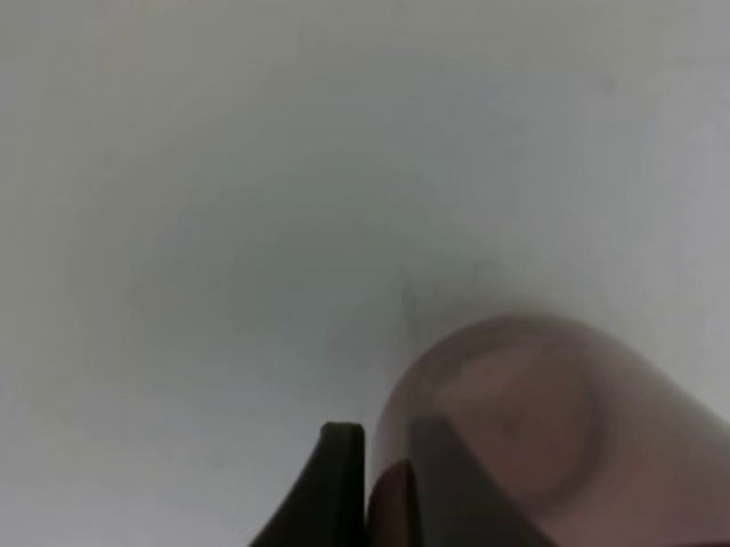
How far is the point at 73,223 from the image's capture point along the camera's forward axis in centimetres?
14.1

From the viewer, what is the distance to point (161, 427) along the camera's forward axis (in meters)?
0.15

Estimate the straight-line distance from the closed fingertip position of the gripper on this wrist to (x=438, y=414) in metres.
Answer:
0.03

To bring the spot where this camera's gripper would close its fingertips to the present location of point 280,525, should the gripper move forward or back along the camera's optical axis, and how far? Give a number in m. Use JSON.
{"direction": "back", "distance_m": 0.037}

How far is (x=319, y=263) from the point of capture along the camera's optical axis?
0.14 m

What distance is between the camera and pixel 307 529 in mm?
85

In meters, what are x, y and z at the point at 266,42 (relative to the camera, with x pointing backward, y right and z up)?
(-0.134, -0.020, 0.045)

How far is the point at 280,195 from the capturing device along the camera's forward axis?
0.14 m

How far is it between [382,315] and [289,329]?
0.065 feet

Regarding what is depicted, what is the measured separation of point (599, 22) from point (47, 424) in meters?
0.14

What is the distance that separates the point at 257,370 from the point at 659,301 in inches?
3.32

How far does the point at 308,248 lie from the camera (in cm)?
14.1

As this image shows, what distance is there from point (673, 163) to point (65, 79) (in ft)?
0.39

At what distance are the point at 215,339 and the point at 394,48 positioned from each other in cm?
6.9

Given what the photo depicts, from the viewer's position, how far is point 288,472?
0.493 ft

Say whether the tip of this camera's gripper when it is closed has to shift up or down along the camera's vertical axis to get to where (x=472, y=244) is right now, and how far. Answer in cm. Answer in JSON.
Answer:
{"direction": "up", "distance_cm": 3.7}

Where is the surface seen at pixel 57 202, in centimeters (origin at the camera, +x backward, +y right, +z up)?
(-14.0, -6.3, 1.5)

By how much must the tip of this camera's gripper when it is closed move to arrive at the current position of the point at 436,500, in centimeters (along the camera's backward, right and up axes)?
(3.1, 0.5, 0.0)

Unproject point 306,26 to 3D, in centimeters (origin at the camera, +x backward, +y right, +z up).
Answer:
(-13.3, -1.2, 4.8)

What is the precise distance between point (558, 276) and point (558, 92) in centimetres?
3.6

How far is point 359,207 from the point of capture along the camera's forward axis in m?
0.14

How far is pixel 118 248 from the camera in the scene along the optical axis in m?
0.14
